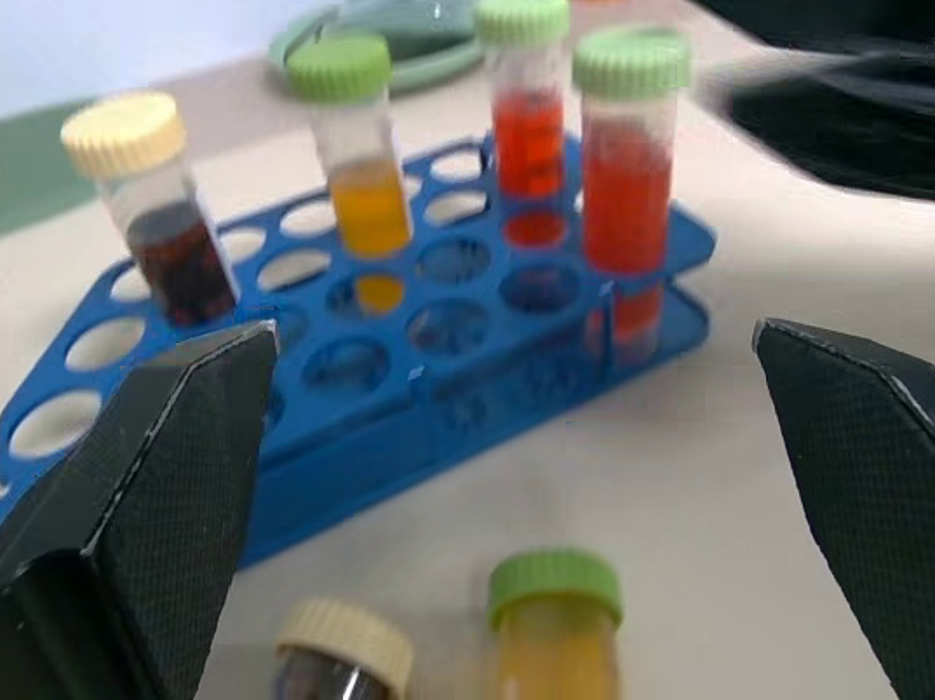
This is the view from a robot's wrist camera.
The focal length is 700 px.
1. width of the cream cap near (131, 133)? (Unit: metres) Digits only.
0.033
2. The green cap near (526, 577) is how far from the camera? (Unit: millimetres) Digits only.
171
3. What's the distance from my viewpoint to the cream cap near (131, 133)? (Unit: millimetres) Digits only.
199
